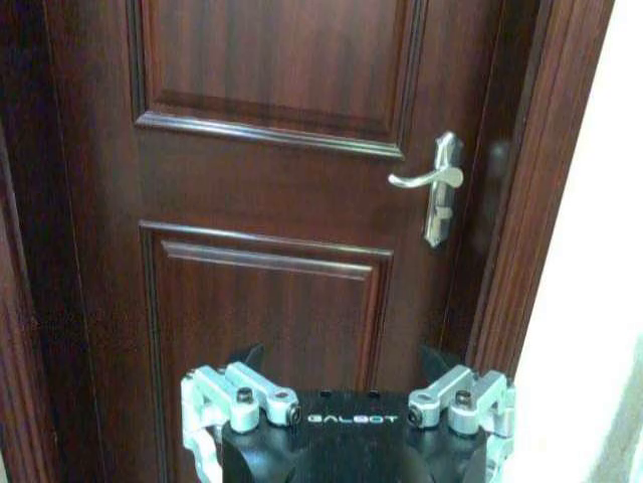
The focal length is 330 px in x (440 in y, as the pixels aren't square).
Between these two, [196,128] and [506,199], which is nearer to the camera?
[506,199]

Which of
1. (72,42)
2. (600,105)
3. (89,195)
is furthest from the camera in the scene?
(89,195)

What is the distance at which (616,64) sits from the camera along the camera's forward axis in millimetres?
397

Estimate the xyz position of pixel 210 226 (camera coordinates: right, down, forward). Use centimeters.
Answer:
(-19.1, -2.3, 54.4)

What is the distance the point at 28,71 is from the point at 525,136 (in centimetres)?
65.0

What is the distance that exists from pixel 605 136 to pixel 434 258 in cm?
25.2

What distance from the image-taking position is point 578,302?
47.4 centimetres

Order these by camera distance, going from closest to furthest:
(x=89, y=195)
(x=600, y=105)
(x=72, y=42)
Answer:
(x=600, y=105) < (x=72, y=42) < (x=89, y=195)

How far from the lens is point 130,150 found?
0.511 metres

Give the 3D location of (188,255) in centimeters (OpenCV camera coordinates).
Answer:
(-23.4, 1.2, 55.7)

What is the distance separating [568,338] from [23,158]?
793 mm

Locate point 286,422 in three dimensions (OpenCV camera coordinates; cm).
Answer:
(-1.6, 5.4, 13.4)

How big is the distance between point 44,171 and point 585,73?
722 millimetres

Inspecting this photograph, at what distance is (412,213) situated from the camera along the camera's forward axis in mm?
537

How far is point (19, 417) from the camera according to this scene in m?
0.504

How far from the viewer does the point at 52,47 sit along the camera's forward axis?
466mm

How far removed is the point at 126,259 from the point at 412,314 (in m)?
0.502

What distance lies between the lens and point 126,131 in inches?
19.80

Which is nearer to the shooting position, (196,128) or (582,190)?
(582,190)

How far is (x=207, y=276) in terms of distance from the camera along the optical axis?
1.860 feet

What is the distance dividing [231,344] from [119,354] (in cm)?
21.2

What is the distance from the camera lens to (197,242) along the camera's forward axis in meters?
0.551
